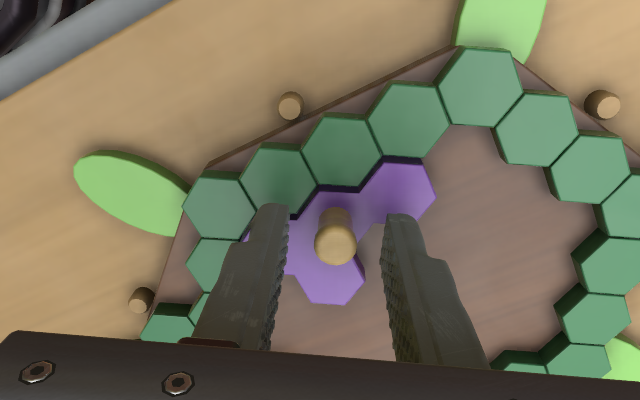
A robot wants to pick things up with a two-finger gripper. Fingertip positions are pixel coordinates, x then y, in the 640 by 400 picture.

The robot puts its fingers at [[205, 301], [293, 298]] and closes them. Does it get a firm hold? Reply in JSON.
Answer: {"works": false, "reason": "misses"}

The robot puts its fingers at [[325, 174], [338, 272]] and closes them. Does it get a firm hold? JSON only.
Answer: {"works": true}

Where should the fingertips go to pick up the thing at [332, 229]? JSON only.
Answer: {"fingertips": [[287, 225], [384, 225]]}

